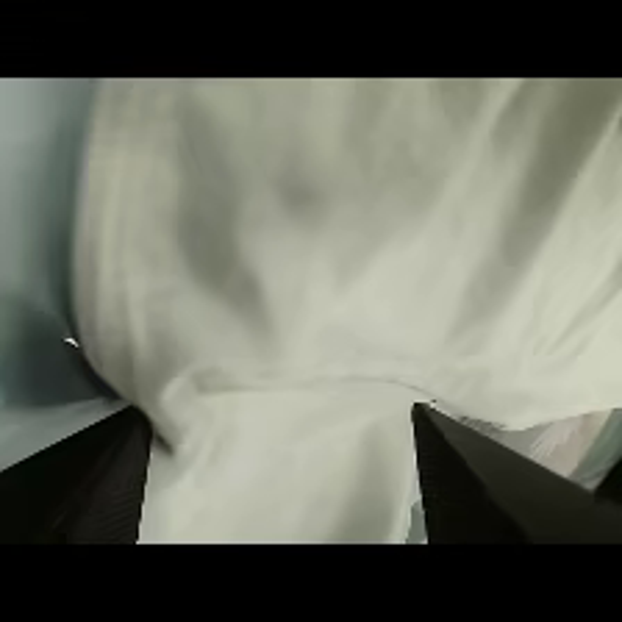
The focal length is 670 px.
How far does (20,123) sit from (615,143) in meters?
0.22

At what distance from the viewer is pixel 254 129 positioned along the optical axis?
147 mm

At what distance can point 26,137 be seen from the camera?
11.7 cm

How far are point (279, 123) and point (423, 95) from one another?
0.05 meters

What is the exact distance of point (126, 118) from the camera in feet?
0.42

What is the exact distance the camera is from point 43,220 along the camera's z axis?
128 millimetres

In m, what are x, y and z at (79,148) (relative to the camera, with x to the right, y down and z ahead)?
(-0.039, -0.032, 0.125)

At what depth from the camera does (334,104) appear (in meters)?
0.16

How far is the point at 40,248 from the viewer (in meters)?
0.13

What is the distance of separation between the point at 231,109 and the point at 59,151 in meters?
0.04

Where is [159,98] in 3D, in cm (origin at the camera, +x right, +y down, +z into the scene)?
(-2.5, -4.3, 12.9)

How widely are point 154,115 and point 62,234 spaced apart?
30 mm

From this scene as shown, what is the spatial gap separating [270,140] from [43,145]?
0.170ft

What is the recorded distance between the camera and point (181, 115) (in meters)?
0.13

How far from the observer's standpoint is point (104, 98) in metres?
0.12

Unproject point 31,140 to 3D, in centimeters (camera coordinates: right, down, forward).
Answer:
(-4.6, -3.2, 11.8)

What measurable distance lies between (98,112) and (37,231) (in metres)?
0.03

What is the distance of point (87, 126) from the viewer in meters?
0.12
